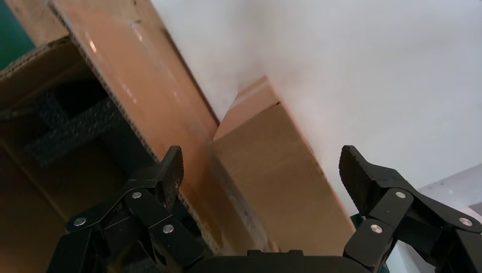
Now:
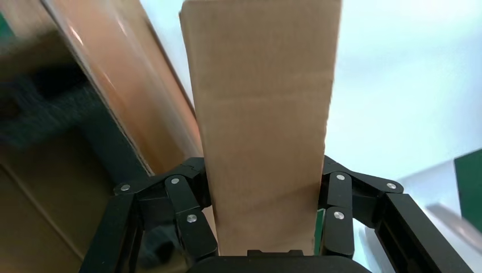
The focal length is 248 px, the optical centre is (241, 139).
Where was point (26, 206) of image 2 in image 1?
[48, 217]
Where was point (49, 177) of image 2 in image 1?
[70, 186]
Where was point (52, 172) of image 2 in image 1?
[72, 181]
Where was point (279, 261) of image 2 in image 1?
on the gripper
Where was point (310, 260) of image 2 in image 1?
on the gripper
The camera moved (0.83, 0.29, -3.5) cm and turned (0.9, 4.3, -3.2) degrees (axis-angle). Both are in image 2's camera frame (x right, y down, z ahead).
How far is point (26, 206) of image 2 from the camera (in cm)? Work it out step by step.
Match in image 1: (48, 217)
Lens distortion: small
With the camera's turn undone = (48, 217) rotated by (-0.9, -4.3, 3.2) degrees = (11, 214)
Disparity in x = 11 − 26 = -15 px
Pixels from centre = 11 − 241 = -230 px
Depth = (focal length × move right − pixels from centre × move ahead) ÷ disparity = (248 × 0.83 − (-230) × (-3.5)) ÷ (-15) = (205.84 − 805) ÷ (-15) = -599.16 ÷ (-15) = 39.9 cm
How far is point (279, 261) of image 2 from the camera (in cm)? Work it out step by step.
Match in image 1: it moves with the camera, so can't triangulate
Depth ≈ 7.3 cm
